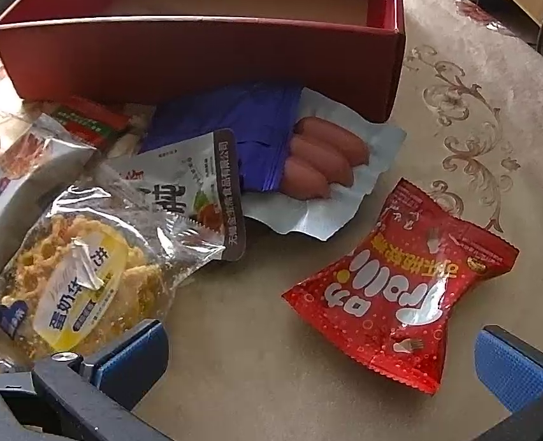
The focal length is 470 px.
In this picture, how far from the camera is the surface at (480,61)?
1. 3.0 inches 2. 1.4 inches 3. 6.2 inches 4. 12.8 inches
4.
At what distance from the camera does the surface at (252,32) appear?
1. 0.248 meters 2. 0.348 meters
1.
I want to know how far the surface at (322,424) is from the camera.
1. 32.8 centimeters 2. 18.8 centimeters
2.
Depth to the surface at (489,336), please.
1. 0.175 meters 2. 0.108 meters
2.
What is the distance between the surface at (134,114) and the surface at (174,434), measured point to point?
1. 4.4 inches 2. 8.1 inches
2.
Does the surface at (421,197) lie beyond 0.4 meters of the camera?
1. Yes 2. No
2.
